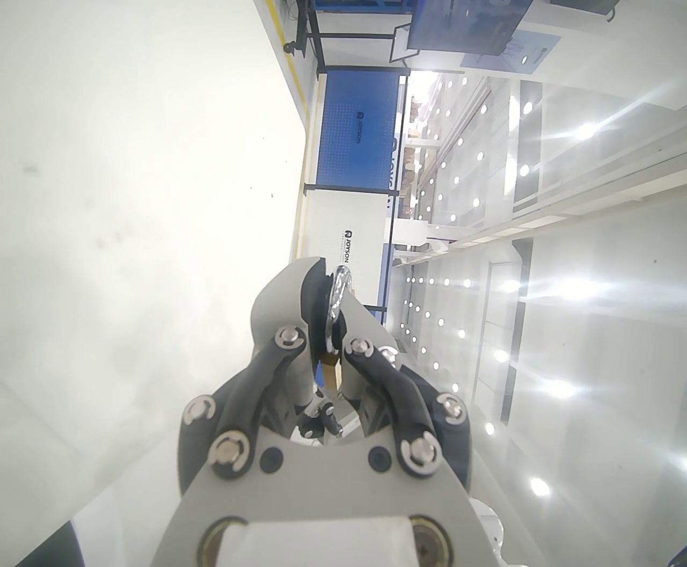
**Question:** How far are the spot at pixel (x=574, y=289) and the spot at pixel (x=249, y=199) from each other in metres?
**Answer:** ~4.56 meters

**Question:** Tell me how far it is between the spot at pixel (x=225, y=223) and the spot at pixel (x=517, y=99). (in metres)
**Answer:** ~5.94 meters

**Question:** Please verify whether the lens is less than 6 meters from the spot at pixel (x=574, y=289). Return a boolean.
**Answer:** true

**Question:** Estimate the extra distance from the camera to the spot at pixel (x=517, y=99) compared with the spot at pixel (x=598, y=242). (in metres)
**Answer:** ~1.05 meters

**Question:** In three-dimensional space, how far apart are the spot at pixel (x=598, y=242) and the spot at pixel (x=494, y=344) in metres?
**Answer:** ~2.39 meters

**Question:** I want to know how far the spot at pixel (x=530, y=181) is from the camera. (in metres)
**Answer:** ~4.07 meters

